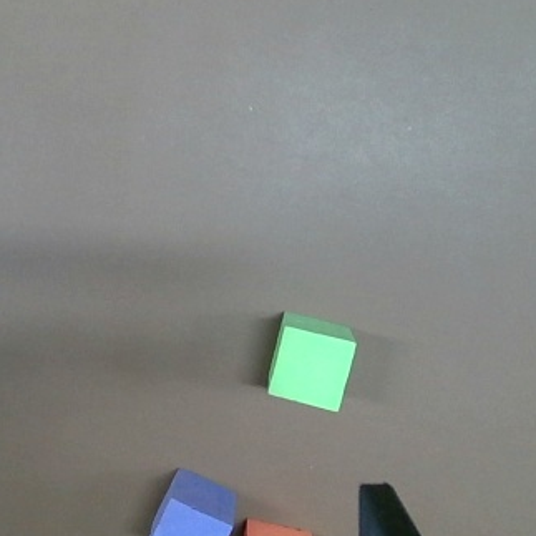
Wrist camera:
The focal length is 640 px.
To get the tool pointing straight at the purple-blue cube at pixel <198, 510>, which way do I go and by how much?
Adjust 0 mm to the right and 195 mm down.
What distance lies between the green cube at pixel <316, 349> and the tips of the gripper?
Looks like 368 mm.
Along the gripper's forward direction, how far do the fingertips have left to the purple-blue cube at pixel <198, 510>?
359 mm ahead.
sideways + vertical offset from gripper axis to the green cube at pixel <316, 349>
The in-plane displacement from the gripper axis to the green cube at pixel <316, 349> amounts to 96 mm to the right and 54 mm down.
